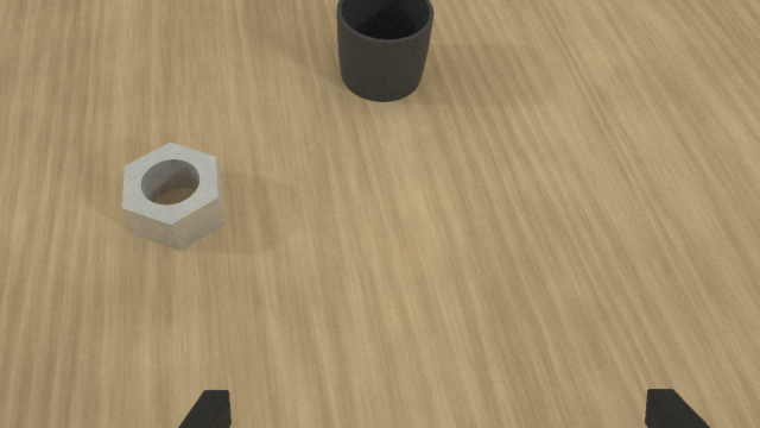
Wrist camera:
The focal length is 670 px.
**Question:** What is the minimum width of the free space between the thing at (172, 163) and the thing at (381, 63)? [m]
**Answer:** 0.084

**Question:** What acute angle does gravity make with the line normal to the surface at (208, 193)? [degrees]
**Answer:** 1

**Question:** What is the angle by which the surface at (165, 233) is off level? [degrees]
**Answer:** 90

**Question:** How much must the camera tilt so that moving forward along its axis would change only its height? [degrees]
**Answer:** 35

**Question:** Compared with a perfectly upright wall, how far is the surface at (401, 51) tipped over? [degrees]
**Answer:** 1

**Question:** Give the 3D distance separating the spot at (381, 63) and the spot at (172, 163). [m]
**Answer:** 0.108

